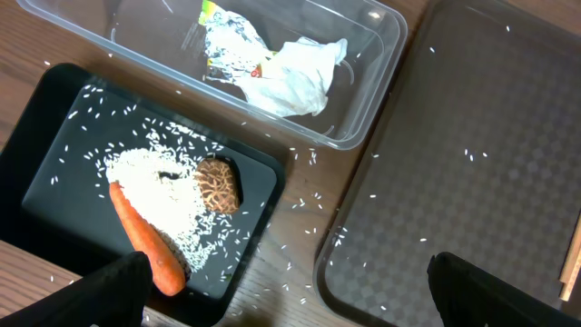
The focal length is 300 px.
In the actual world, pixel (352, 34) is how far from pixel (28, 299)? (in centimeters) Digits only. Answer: 45
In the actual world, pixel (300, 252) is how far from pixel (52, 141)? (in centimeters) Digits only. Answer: 31
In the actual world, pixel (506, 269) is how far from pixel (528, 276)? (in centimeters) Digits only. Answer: 3
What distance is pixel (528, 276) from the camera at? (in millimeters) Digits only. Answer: 341
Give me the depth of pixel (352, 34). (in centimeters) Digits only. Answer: 31
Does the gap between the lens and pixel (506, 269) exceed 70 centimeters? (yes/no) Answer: no
